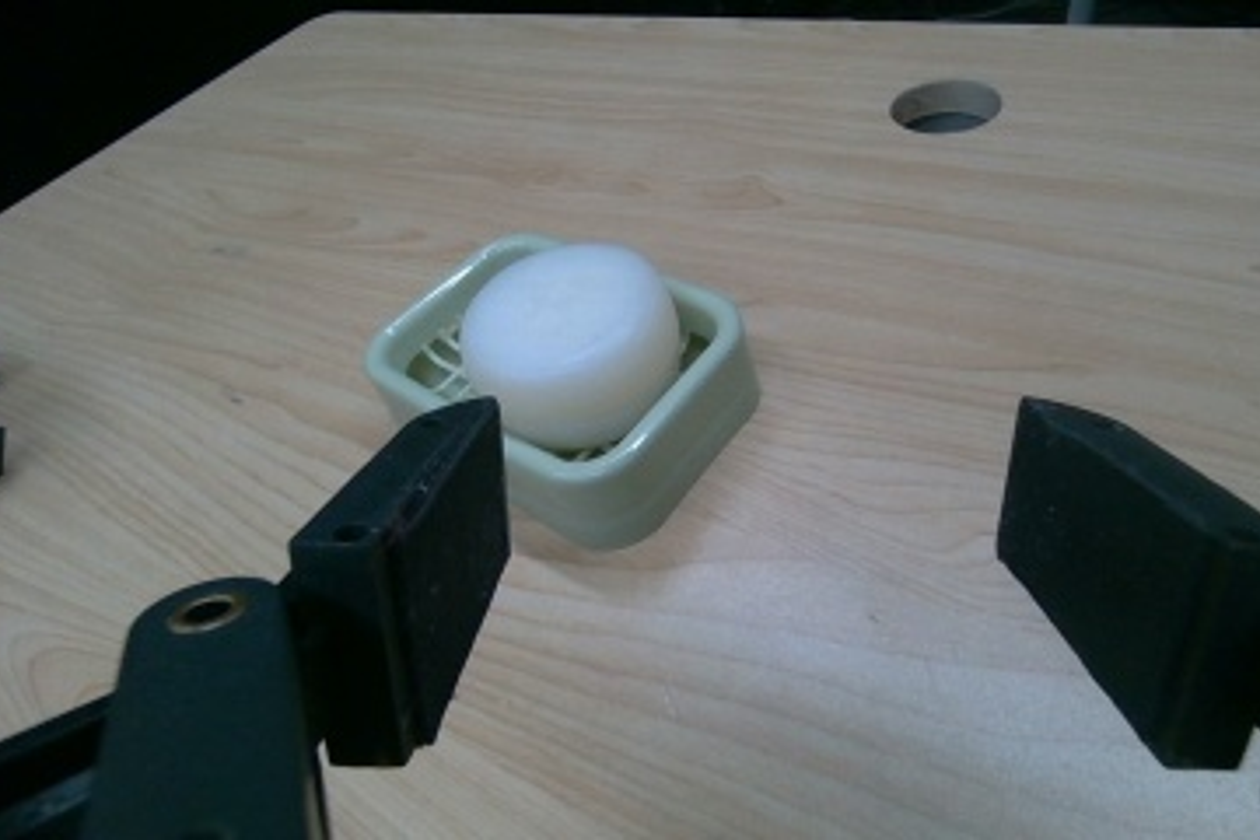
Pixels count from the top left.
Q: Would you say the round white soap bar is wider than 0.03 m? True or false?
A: True
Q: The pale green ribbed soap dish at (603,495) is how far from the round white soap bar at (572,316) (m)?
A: 0.052 m
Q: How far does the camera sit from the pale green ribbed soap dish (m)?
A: It's roughly 0.213 m from the lens.
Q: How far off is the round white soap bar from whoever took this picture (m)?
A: It's about 0.220 m away.
